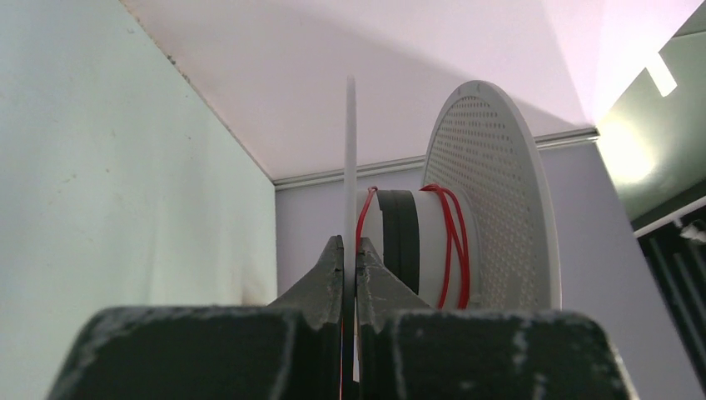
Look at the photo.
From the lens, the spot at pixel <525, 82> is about 788 mm away.
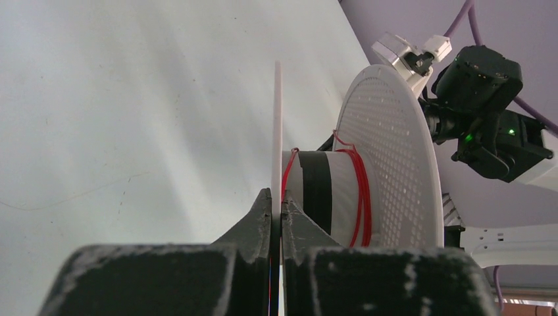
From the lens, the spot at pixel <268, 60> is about 645 mm away.
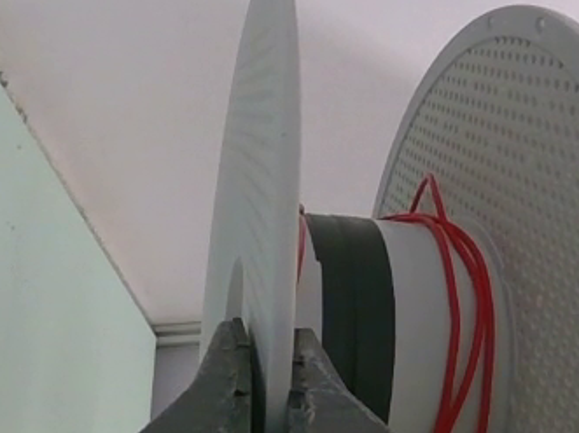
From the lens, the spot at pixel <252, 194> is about 137 mm away.
